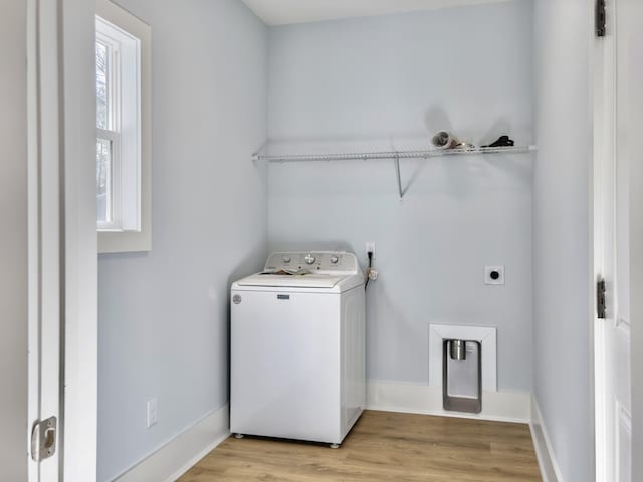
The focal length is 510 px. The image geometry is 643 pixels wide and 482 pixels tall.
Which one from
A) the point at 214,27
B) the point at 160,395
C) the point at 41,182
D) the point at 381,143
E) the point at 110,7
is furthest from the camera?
the point at 381,143

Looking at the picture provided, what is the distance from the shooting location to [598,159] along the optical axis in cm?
131

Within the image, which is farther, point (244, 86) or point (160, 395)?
point (244, 86)

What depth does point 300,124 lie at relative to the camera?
11.1 ft

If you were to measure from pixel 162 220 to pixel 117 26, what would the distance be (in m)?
0.79

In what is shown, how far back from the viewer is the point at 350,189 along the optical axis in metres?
3.30

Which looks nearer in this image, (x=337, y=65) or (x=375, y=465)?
(x=375, y=465)

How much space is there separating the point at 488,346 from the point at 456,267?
51cm

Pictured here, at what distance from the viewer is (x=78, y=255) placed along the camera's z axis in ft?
2.33

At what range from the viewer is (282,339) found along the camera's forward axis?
2.69 meters

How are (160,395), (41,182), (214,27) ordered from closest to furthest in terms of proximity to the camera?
1. (41,182)
2. (160,395)
3. (214,27)

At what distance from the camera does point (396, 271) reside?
322 centimetres

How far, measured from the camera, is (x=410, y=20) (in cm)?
320

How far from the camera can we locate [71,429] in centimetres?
70

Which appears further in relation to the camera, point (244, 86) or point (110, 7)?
point (244, 86)

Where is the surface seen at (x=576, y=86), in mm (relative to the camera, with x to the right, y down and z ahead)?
(782, -474, 1553)

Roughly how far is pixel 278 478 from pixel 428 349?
4.19ft

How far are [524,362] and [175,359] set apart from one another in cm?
201

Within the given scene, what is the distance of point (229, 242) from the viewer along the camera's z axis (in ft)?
9.41

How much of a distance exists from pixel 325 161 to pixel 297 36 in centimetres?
86

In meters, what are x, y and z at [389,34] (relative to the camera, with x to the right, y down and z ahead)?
(0.43, -1.32, 3.23)

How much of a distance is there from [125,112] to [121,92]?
0.08 meters

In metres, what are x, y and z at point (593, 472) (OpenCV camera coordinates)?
(0.71, 0.60, 1.32)
